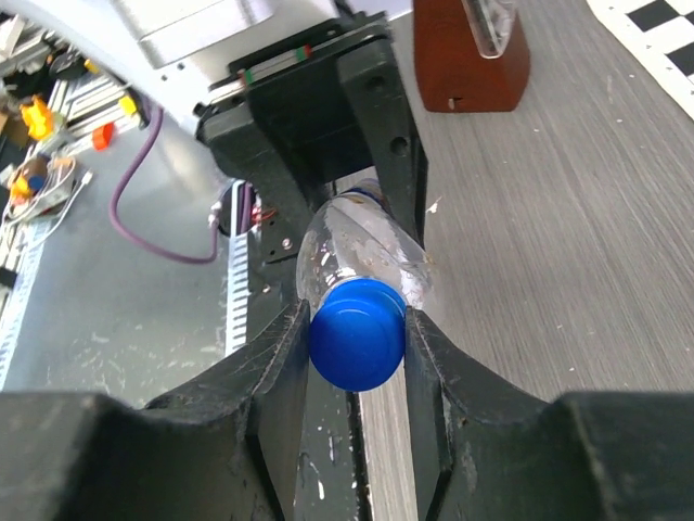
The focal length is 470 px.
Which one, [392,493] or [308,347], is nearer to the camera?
[308,347]

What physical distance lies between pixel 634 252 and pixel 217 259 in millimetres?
425

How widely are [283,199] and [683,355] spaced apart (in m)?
0.300

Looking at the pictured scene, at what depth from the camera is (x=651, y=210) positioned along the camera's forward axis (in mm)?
372

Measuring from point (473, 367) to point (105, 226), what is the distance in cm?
69.4

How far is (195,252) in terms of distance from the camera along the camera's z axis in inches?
22.53

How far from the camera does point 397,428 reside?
37.9cm

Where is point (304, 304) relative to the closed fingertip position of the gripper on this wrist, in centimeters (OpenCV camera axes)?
(-1.6, -0.4, -0.7)

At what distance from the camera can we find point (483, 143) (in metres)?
0.475

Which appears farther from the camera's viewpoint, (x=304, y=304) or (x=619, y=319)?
(x=619, y=319)

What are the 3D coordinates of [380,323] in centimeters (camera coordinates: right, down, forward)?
(0.9, 1.7, 12.9)

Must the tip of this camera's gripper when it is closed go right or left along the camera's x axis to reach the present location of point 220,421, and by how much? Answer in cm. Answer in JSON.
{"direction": "left", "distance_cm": 1.9}

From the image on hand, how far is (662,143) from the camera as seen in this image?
394 millimetres

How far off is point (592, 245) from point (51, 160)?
786mm

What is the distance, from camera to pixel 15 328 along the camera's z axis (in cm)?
65.0

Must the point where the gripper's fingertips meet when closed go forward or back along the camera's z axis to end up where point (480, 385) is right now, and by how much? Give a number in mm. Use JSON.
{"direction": "back", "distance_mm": 68}

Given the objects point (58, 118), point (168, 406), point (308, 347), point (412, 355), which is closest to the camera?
point (168, 406)

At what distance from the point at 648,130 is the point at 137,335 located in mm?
568

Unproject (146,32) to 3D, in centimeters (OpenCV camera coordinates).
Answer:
(-5.9, -6.7, 14.0)

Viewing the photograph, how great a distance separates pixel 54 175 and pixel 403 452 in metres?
0.679

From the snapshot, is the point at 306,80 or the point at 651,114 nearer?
the point at 306,80

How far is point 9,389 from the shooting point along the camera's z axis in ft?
1.952

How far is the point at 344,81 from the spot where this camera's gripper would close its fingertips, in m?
0.089

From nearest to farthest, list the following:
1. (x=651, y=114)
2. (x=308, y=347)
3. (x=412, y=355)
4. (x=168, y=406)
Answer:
(x=168, y=406), (x=412, y=355), (x=308, y=347), (x=651, y=114)

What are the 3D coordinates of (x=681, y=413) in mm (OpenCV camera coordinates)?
(24, 11, 32)

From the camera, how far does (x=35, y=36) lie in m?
1.124

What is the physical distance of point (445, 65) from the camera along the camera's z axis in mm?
457
